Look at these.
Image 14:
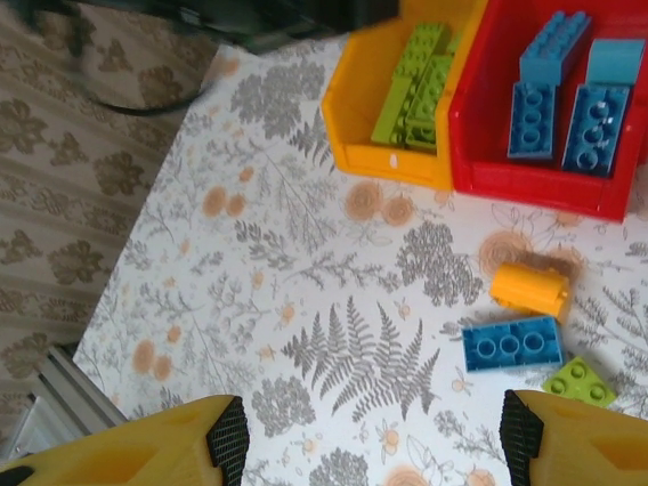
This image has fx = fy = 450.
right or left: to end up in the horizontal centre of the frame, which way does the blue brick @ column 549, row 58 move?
left

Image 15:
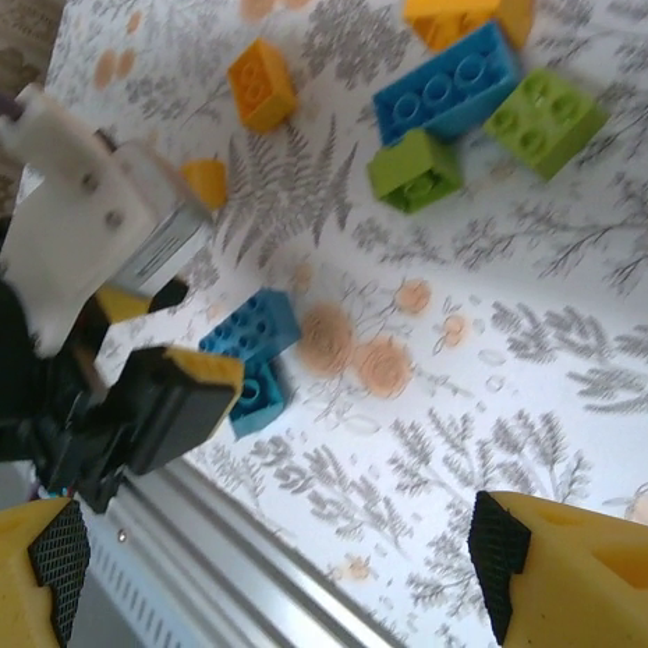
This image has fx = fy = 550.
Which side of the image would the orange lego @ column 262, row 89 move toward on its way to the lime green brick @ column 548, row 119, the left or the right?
right

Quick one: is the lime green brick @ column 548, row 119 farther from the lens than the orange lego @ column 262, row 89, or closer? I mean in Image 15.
closer

